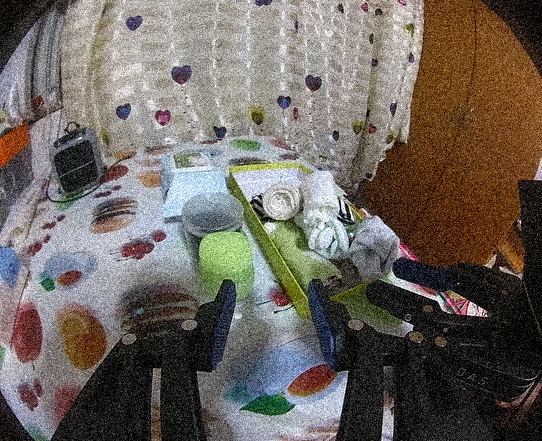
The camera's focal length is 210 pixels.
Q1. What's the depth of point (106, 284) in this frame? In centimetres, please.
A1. It's 18.8 cm away.

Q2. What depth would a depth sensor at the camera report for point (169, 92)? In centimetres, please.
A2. It's about 45.9 cm away.

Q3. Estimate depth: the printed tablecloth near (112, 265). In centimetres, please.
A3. The printed tablecloth near (112, 265) sits about 20.9 cm away.

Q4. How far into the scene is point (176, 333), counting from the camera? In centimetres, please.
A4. It's about 7.1 cm away.

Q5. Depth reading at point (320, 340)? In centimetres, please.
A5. 8.4 cm.

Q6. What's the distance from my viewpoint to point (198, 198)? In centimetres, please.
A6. Looks like 23.2 cm.

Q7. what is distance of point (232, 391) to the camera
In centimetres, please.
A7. Roughly 13.8 cm.

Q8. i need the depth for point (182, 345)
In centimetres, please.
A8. 6.5 cm from the camera.

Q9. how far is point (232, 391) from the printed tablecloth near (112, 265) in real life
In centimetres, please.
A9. Around 20.7 cm.

